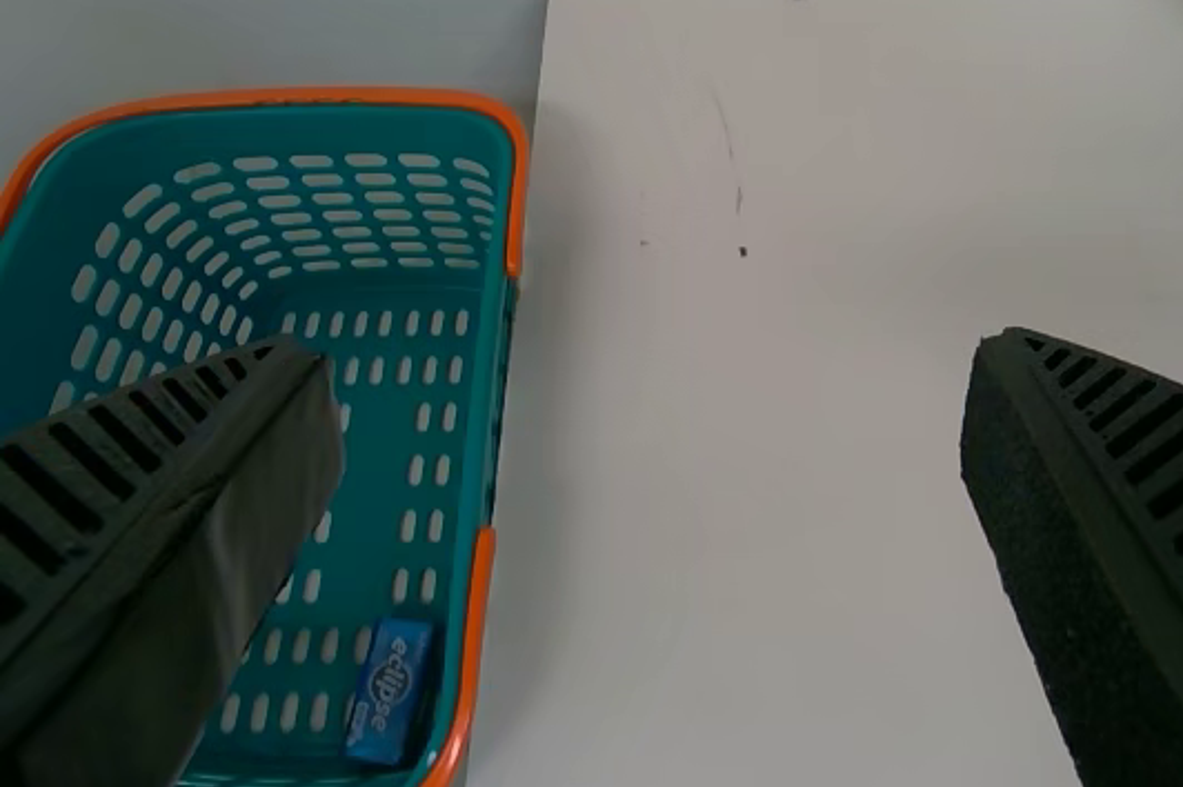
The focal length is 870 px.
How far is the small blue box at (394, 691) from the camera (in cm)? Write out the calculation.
Actual span ≈ 3.9 cm
Opposite edges: (358, 682), (421, 698)
Span in the image = √((421 - 358)² + (698 - 682)²) = 65 px
Distance from the camera = focal length × actual span / span in the image = 870 × 3.9 / 65 = 52.2 cm
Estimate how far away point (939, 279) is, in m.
0.493
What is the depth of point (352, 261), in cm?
62.3
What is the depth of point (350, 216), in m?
0.583
